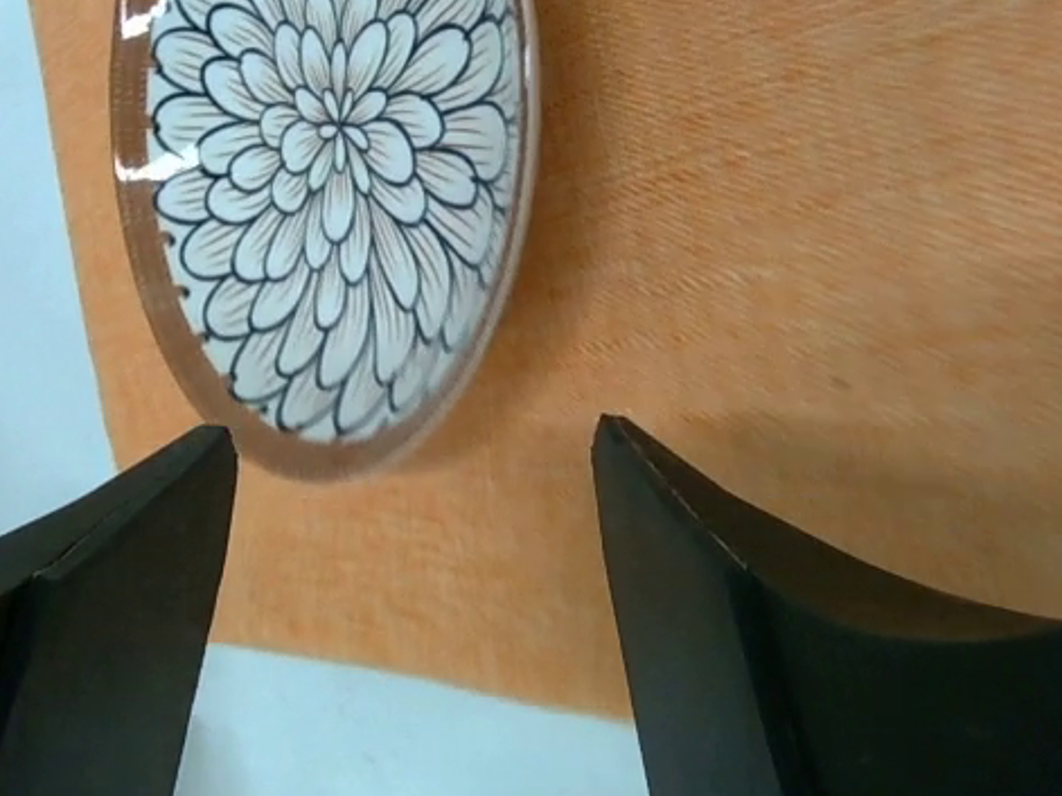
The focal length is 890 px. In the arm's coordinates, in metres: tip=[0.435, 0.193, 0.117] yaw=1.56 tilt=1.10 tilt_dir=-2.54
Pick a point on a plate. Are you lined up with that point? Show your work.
Plate: at (328, 86)
Where the gripper would land, going straight down: (663, 396)
Error right in the picture ~ -0.114 m
Error up in the picture ~ 0.086 m
Picture right, in the arm's axes = (cos(yaw), sin(yaw)) = (cos(1.56), sin(1.56)) = (0.011, 1.000)
Picture up, in the arm's axes = (-sin(yaw), cos(yaw)) = (-1.000, 0.011)
Move = error right * picture right + error up * picture up = -0.114 * (0.011, 1.000) + 0.086 * (-1.000, 0.011) = (-0.087, -0.113) m
Goal = tip + move = (0.435, 0.193) + (-0.087, -0.113) = (0.348, 0.080) m
Distance to move = sqrt((-0.087)**2 + (-0.113)**2) = 0.143 m
Lined up (within 0.02 m)? 0.143 >= 0.02, so no
